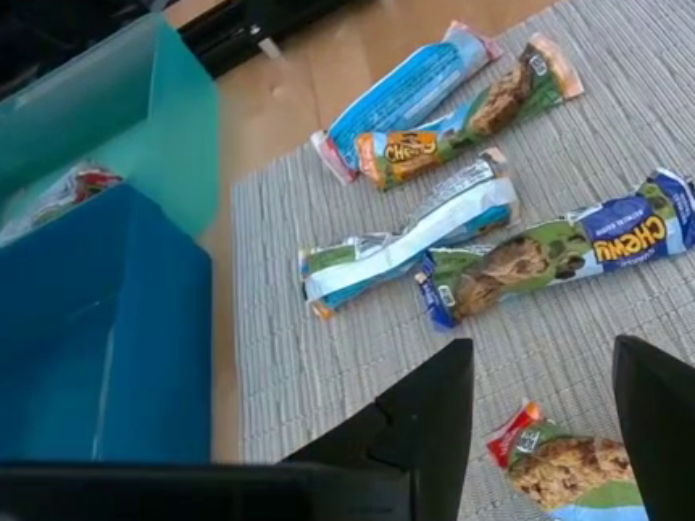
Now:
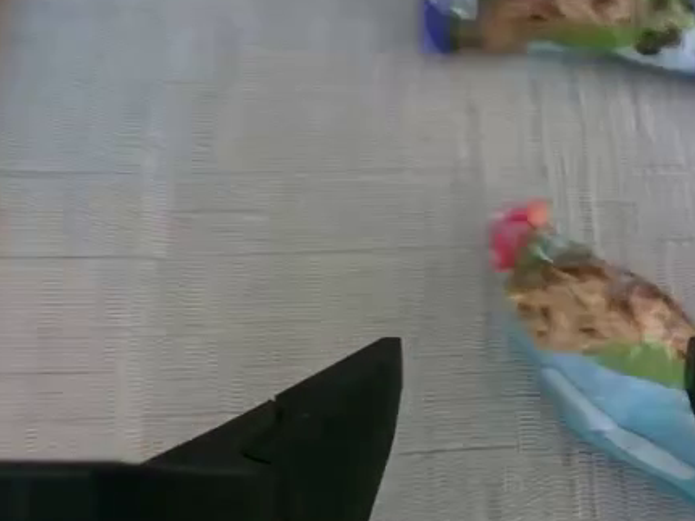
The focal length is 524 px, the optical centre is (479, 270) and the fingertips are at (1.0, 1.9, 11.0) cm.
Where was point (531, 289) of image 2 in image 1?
[521, 476]
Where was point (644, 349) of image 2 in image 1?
[613, 486]
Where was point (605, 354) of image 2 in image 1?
[588, 499]
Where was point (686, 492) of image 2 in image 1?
out of view
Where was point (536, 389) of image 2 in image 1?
out of view
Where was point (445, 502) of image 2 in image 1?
out of view
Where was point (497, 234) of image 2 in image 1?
[494, 446]
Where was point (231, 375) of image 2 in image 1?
out of view
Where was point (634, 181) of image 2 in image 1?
[597, 357]
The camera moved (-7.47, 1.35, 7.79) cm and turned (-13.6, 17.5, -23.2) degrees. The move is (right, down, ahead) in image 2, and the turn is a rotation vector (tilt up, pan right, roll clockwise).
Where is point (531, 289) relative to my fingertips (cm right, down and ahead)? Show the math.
Same point in image 1: (521, 476)
Lens distortion: small
With the camera's turn undone = (521, 476) rotated by (13.6, -17.5, 23.2) degrees = (305, 318)
Parallax in x = 305 - 531 = -226 px
Pixels from centre = 305 - 479 = -174 px
Depth = (focal length * move right - pixels from centre * move ahead) / parallax = (524 * (-7.47) - (-174) * 7.79) / (-226) = (-3914.28 - (-1355.46)) / (-226) = -2558.82 / (-226) = 11.3 cm
Right of the camera = (x - centre x) * depth / focal length = (531 - 479) * 11.3 / 524 = 1.1 cm
Down from the camera = (y - centre y) * depth / focal length = (289 - 270) * 11.3 / 524 = 0.4 cm
From the fingertips = (right, down, depth) - fingertips = (1.1, 0.4, 11.3) - (1.0, 1.9, 11.0) = (0.1, -1.5, 0.3) cm
Is that point where the fingertips would close? maybe
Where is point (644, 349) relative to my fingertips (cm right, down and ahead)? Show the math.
Same point in image 1: (613, 486)
Lens distortion: small
With the camera's turn undone = (613, 486) rotated by (13.6, -17.5, 23.2) degrees = (386, 353)
Parallax in x = 386 - 644 = -258 px
Pixels from centre = 386 - 479 = -93 px
Depth = (focal length * move right - pixels from centre * move ahead) / parallax = (524 * (-7.47) - (-93) * 7.79) / (-258) = (-3914.28 - (-724.47)) / (-258) = -3189.81 / (-258) = 12.4 cm
Right of the camera = (x - centre x) * depth / focal length = (644 - 479) * 12.4 / 524 = 3.9 cm
Down from the camera = (y - centre y) * depth / focal length = (349 - 270) * 12.4 / 524 = 1.9 cm
From the fingertips = (right, down, depth) - fingertips = (3.9, 1.9, 12.4) - (1.0, 1.9, 11.0) = (2.9, 0.0, 1.4) cm
Is that point where the fingertips would close? maybe
